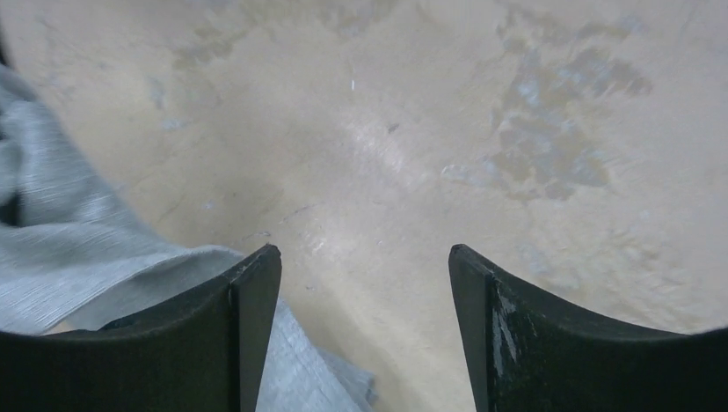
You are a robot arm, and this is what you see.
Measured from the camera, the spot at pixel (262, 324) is 12.4 centimeters away.
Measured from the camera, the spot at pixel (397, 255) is 26.8 centimeters away.
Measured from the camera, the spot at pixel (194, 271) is 17.8 centimeters away.
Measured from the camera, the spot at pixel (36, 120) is 15.1 centimeters away.
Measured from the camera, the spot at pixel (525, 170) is 27.5 centimeters away.
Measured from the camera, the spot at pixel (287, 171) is 30.2 centimeters away.
